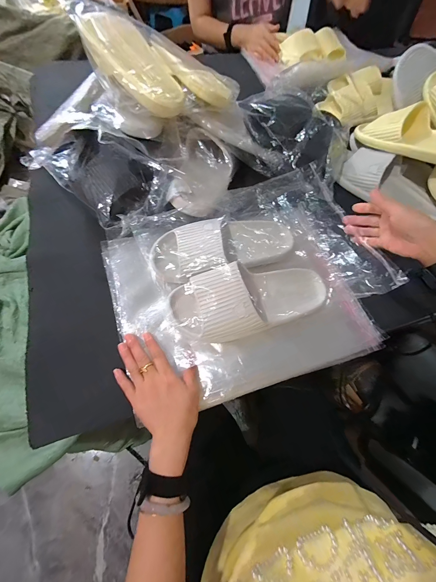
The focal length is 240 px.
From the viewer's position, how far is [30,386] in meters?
0.35

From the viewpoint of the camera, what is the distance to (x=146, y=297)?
0.41 metres

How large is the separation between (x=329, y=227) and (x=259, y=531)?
476mm

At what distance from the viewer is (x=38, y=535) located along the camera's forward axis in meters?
0.86

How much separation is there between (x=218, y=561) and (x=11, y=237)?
3.005ft

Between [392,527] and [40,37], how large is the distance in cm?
158.1

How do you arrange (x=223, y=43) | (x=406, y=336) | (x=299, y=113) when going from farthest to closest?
1. (x=223, y=43)
2. (x=406, y=336)
3. (x=299, y=113)

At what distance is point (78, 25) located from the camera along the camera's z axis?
40.4 centimetres

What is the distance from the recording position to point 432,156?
0.47 m

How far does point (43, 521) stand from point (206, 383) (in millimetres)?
1054

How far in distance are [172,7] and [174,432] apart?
2854 mm

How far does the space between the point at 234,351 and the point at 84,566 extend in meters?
1.12

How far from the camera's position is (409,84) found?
57.0 cm

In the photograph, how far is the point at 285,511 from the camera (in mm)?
338

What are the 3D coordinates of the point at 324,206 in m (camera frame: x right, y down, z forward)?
(0.202, -0.159, 0.459)

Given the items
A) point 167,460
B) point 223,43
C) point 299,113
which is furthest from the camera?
point 223,43

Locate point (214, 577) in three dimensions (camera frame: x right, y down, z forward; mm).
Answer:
(-5, 395, 336)

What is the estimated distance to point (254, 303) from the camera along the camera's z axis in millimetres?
353

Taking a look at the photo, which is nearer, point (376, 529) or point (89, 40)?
point (376, 529)

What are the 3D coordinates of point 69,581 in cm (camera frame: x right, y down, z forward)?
(-51.8, 101.2, 84.9)

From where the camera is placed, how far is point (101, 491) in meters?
0.90

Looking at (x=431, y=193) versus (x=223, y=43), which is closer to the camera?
(x=431, y=193)

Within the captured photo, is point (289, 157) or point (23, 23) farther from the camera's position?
point (23, 23)
